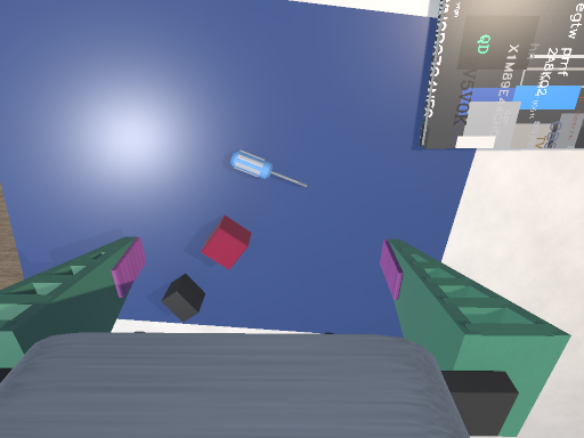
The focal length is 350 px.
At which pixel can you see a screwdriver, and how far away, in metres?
(256,165), 0.341 metres

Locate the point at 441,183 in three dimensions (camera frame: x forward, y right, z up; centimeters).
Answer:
(36.9, 16.0, 3.8)

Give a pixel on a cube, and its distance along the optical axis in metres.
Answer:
[226,242], 0.354 metres

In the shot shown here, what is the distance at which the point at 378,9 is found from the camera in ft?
1.006

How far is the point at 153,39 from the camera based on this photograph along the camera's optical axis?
0.312m

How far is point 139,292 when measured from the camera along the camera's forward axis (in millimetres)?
420

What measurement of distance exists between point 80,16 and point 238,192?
208 millimetres

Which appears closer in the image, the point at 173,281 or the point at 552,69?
the point at 552,69

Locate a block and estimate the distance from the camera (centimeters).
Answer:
(184, 298), 38.1 centimeters

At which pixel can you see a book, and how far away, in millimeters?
(507, 75), 316 millimeters

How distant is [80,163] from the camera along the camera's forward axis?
14.02 inches

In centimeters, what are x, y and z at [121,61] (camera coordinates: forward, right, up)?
(31.8, -15.7, 14.5)

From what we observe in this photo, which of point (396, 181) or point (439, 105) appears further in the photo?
point (396, 181)

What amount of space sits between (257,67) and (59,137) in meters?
0.209

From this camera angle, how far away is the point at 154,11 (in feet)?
0.995

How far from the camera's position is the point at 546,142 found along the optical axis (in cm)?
34.0

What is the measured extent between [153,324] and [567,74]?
1.709 feet

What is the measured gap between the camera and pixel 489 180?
371 millimetres

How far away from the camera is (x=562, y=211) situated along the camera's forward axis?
1.269 ft

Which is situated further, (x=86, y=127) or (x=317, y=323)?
(x=317, y=323)

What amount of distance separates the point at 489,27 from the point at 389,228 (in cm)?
20.8
